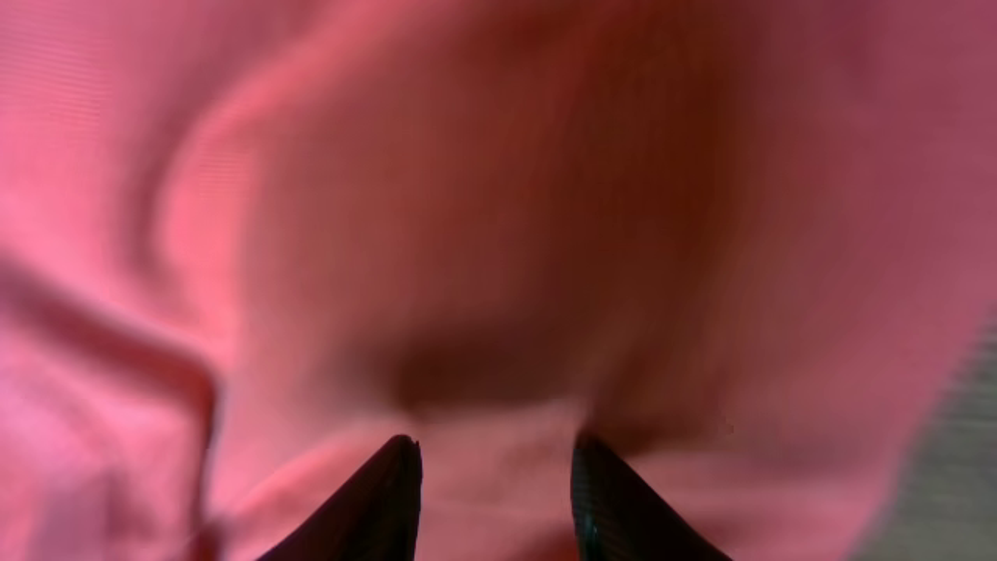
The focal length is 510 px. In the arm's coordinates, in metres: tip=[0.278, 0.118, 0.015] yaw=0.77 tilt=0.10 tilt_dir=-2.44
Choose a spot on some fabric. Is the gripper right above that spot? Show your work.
Fabric: at (479, 225)
Going straight down, the gripper lands at: (503, 392)
Error right in the picture ~ -0.006 m
Error up in the picture ~ 0.040 m
Picture right, in the arm's axes = (cos(yaw), sin(yaw)) = (cos(0.77), sin(0.77)) = (0.718, 0.696)
Picture up, in the arm's axes = (-sin(yaw), cos(yaw)) = (-0.696, 0.718)
Move = error right * picture right + error up * picture up = -0.006 * (0.718, 0.696) + 0.040 * (-0.696, 0.718) = (-0.032, 0.025) m
Goal = tip + move = (0.278, 0.118) + (-0.032, 0.025) = (0.246, 0.143) m
Length of the move = sqrt((-0.032)**2 + 0.025**2) = 0.041 m
Lined up (within 0.02 m)? 0.041 >= 0.02, so no
